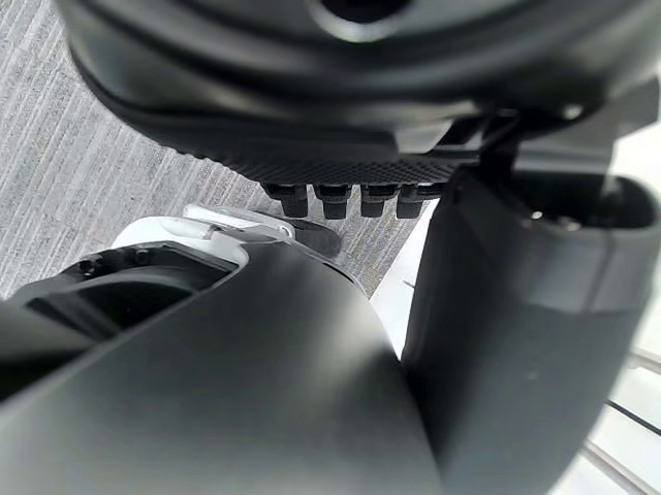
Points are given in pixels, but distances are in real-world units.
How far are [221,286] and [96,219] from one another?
0.633 metres

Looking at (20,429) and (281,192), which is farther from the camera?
(281,192)

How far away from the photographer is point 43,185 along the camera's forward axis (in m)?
0.531

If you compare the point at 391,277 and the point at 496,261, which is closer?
the point at 496,261

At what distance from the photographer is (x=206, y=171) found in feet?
1.900

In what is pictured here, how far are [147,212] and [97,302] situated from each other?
0.584 meters

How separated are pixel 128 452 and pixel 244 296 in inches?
1.77

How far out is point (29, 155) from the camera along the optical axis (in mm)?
518

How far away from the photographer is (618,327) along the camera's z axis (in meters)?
0.045

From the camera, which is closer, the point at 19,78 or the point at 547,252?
the point at 547,252

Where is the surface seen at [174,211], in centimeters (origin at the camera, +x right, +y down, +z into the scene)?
(-32.2, -9.6, 58.0)

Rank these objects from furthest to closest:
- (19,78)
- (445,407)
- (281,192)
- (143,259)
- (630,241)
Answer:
(19,78)
(143,259)
(281,192)
(445,407)
(630,241)

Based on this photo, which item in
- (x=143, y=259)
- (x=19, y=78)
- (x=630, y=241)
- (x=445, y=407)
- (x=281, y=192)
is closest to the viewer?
(x=630, y=241)

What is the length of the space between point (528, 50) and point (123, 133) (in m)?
0.681

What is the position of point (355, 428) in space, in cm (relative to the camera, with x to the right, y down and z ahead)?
(0.2, 3.4, 6.3)

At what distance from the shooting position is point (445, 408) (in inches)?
2.46

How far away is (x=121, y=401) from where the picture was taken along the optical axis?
0.049 metres

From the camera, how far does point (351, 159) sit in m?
0.066

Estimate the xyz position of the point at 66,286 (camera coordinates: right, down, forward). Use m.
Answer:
(-0.094, 0.008, 0.103)

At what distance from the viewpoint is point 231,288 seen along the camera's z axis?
0.087 metres

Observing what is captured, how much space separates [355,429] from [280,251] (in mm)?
84

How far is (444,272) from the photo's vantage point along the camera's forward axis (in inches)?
2.53

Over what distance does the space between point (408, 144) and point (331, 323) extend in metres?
0.053
